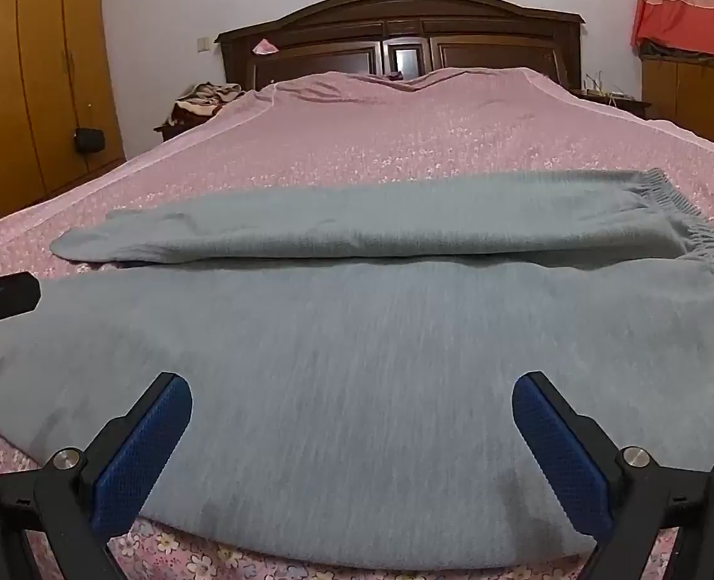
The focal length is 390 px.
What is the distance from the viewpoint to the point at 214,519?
0.398ft

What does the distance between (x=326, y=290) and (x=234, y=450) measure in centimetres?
12.4

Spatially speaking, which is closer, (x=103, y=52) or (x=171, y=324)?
(x=171, y=324)

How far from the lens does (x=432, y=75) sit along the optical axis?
5.263 feet

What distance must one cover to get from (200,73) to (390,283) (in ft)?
7.617

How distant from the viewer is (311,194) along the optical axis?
0.390 meters

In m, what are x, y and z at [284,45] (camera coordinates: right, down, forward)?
(-0.402, -1.345, 1.831)

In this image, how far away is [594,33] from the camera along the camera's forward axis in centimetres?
159.4

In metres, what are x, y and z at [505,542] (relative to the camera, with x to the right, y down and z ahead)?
(0.049, 0.086, 0.105)

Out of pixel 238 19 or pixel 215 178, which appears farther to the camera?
pixel 238 19

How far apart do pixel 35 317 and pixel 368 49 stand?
6.751 ft

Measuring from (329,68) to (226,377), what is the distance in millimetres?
2077

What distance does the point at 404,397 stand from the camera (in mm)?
169

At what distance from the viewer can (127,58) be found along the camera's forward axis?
73.58 inches

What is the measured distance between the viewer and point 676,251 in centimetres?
22.4

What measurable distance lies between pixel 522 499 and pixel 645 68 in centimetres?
258.3

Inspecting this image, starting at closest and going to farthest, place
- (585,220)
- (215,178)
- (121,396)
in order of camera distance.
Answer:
(121,396) < (585,220) < (215,178)

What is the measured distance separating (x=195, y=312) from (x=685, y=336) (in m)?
0.294

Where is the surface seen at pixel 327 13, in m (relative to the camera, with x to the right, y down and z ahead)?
(-0.158, -1.488, 1.729)

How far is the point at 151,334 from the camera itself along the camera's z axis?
224 millimetres

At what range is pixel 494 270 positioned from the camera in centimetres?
24.3

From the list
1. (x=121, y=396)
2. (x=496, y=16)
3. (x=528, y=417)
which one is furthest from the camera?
(x=496, y=16)
